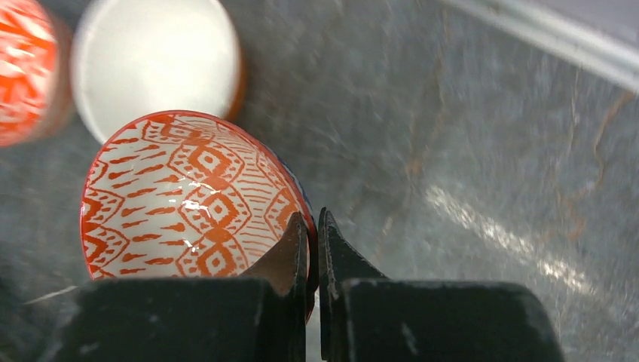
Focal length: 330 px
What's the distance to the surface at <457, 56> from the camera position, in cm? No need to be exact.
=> 21 cm
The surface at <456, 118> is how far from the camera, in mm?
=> 209 mm
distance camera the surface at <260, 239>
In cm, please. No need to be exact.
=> 15 cm
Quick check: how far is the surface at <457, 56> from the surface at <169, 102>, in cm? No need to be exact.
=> 19 cm
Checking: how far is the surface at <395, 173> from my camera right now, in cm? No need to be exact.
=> 22 cm
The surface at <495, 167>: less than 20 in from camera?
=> yep
